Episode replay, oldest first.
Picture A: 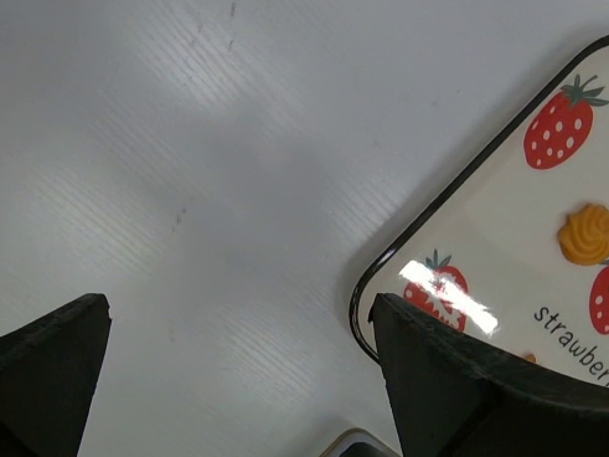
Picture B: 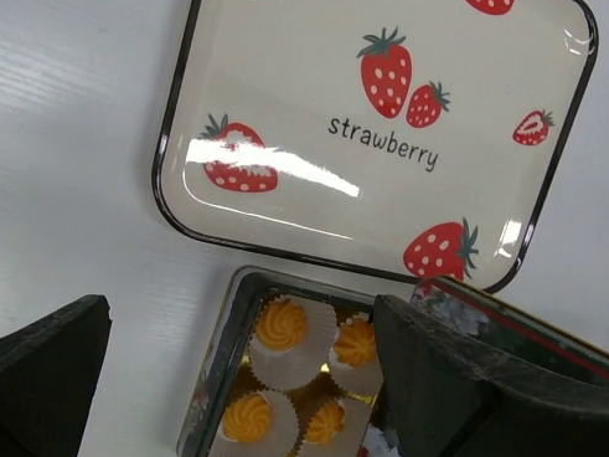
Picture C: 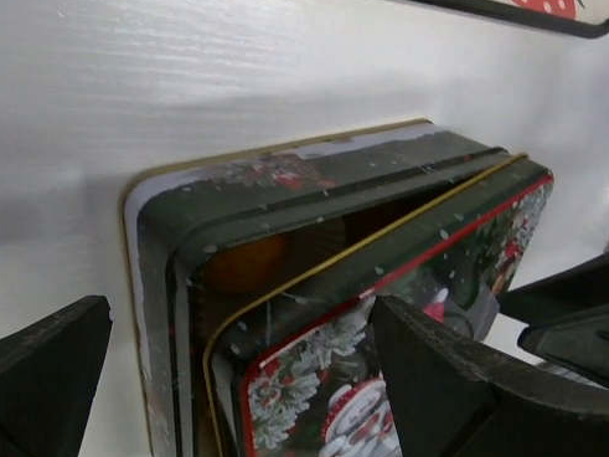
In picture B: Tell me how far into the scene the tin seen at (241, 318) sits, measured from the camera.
332 millimeters
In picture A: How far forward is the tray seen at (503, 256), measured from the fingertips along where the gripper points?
125 millimeters
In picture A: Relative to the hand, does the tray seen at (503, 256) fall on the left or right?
Right
